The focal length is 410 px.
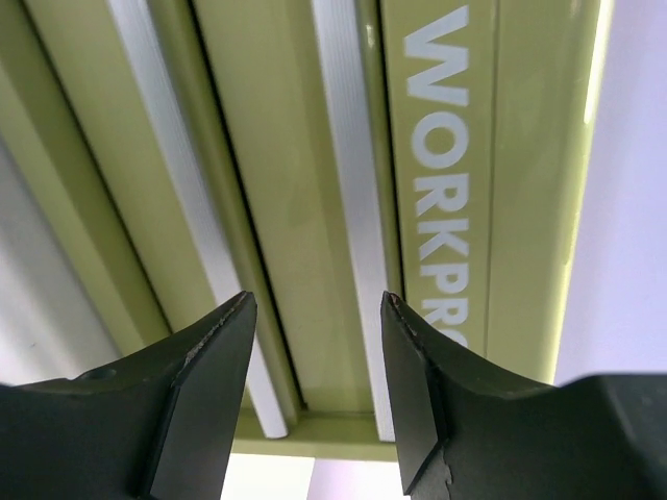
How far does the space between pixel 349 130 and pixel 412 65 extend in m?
0.03

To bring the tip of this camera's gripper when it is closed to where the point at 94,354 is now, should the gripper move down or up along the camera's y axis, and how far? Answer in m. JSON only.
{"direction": "down", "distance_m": 0.029}

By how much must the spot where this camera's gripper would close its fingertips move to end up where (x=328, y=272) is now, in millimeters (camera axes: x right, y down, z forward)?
(4, -10, 25)

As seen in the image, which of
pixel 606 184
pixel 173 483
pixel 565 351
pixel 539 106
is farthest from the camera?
pixel 565 351

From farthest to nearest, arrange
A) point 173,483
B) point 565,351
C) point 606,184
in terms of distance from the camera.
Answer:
1. point 565,351
2. point 606,184
3. point 173,483

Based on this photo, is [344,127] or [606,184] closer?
[344,127]

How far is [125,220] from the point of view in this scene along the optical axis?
0.593 feet

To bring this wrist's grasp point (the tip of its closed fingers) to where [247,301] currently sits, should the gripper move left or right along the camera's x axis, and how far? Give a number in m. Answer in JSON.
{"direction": "left", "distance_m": 0.022}

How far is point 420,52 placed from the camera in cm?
11.3

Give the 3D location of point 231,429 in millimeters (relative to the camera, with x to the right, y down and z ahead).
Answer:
(-29, 50, 117)

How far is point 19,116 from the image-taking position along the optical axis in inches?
5.63

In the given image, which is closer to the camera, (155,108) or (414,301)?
(155,108)

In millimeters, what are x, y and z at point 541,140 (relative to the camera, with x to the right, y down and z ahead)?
(61, -34, 120)

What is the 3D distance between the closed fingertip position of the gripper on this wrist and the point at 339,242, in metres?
0.03

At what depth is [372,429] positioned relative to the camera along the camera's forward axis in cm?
21.3

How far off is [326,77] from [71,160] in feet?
0.36

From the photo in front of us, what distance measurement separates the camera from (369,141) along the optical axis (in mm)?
130

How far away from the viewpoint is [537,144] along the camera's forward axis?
0.396 feet

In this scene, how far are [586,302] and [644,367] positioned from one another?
0.13 m

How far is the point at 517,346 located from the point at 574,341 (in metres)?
0.45

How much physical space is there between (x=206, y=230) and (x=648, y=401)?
148 mm

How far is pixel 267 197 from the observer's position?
0.534ft

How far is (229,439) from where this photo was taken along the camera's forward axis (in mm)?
116

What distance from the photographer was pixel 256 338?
0.615 feet

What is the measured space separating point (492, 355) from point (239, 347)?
103 millimetres

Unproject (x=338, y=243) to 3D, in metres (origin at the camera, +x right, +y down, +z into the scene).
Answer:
(0.002, -0.005, 0.165)

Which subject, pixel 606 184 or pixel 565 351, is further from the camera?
pixel 565 351
